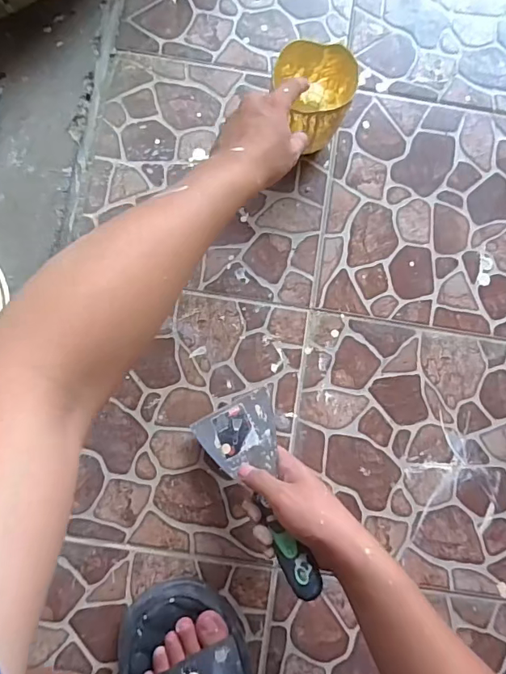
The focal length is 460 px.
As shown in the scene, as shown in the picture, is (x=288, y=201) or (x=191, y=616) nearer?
(x=191, y=616)

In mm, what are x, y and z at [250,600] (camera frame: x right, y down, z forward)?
(-2, 293, 513)

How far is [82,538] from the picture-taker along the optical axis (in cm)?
51.5

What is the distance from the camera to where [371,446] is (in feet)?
1.772

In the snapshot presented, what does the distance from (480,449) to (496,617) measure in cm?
18.4

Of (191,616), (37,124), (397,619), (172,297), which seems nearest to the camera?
(172,297)

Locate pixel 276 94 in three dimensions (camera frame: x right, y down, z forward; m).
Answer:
(0.020, -0.215, 0.406)

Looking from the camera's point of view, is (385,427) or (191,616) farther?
(385,427)

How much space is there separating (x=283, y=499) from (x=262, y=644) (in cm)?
21.7

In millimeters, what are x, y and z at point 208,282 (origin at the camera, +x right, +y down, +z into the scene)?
(-53, -66, 553)

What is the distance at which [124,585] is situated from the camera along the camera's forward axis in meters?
0.511

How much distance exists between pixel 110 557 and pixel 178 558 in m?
0.075

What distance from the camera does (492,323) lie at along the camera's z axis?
1.846 ft

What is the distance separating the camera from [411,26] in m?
0.606

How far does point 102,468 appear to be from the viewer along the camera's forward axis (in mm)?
524

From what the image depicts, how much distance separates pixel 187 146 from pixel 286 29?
8.22 inches

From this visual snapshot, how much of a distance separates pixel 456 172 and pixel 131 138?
412 millimetres

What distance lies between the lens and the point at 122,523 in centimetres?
51.8

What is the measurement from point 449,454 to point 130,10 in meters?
0.681

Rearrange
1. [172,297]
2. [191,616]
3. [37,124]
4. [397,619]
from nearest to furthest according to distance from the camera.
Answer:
1. [172,297]
2. [397,619]
3. [191,616]
4. [37,124]

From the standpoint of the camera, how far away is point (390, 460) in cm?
53.9

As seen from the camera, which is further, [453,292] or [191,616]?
[453,292]

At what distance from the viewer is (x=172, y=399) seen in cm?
53.7
